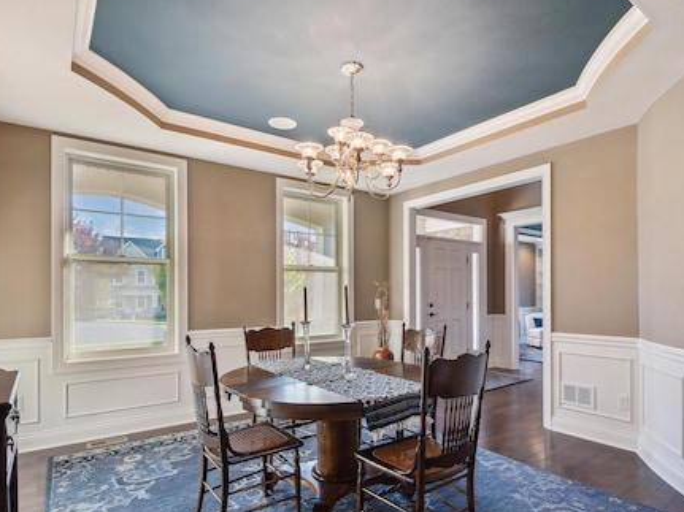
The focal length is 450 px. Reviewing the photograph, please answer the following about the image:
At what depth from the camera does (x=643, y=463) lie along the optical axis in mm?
3130

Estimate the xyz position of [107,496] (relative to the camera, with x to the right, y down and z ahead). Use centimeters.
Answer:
(-143, 148, 281)

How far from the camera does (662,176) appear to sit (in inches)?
120

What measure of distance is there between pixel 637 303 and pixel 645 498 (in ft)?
4.80

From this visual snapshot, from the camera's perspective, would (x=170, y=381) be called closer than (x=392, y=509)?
No

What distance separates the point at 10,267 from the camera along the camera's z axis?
3.71 m

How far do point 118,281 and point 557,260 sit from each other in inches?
158

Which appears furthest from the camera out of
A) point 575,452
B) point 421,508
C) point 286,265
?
point 286,265

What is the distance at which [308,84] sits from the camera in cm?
329

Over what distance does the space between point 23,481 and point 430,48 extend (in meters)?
3.89

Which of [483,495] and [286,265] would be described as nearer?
[483,495]

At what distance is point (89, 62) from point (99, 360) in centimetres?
242

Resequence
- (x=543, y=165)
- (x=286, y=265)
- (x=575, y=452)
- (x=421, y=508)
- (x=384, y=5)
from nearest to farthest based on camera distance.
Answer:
(x=421, y=508) → (x=384, y=5) → (x=575, y=452) → (x=543, y=165) → (x=286, y=265)

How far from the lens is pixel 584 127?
3618 mm

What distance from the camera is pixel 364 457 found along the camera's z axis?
228 cm

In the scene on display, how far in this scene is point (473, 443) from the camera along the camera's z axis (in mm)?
2195

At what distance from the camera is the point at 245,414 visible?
4596 mm

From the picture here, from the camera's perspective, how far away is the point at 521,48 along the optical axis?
9.02 feet

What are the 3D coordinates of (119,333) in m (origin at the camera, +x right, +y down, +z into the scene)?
(-2.00, 0.71, 4.17)

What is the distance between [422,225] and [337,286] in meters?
1.90

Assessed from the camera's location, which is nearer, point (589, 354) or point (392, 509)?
point (392, 509)

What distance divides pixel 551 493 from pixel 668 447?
0.92 m

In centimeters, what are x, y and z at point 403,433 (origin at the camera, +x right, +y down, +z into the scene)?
(51, 144, 361)
